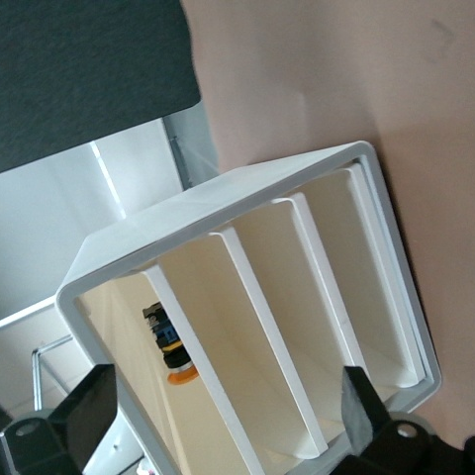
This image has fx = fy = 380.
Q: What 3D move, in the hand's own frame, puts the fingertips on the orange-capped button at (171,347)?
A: It's 64 mm to the left, 50 mm down and 181 mm forward.
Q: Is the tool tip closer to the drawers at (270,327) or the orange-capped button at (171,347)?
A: The closer one is the drawers.
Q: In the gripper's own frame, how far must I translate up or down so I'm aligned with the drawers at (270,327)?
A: For the arm to point straight at the drawers at (270,327), its up/down shift in the tool frame is 27 mm down.
